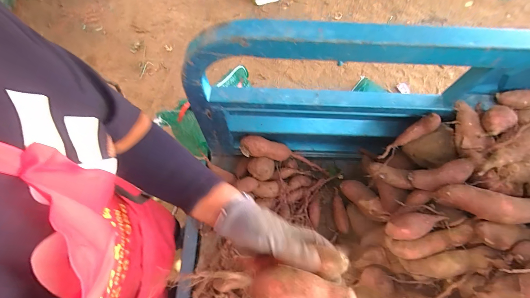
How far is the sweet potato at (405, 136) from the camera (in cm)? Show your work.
Edge pixels: (377, 157), (441, 121)
True size ≈ 15.6 cm
Size in pixels = √((441 − 377)² + (157 − 121)²) = 73 px
Focal length ≈ 240 px
Distance = focal length × true size ÷ size in pixels = 240 × 15.6 ÷ 73 = 51.3 cm
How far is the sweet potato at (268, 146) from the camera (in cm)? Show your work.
Edge pixels: (239, 144), (292, 152)
True size ≈ 14.2 cm
Size in pixels = √((292 − 239)² + (152 − 144)²) = 54 px
Distance = focal length × true size ÷ size in pixels = 240 × 14.2 ÷ 54 = 63.1 cm
